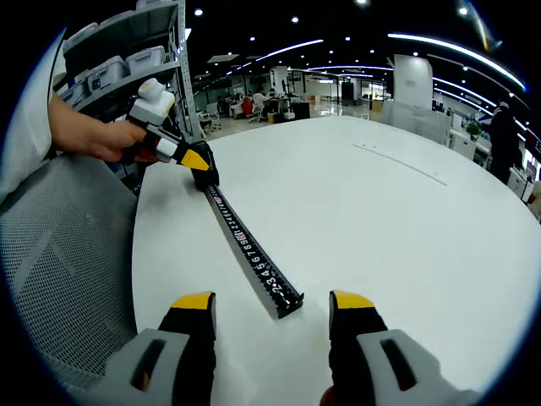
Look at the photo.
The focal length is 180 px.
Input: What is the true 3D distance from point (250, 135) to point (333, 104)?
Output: 5826 millimetres
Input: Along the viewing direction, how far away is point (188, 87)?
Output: 799 millimetres
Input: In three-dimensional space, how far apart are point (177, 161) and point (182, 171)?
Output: 179 millimetres
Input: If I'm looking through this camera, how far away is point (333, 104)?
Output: 5016 millimetres
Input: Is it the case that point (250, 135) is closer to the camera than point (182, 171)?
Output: no
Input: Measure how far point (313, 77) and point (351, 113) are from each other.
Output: 2136 millimetres
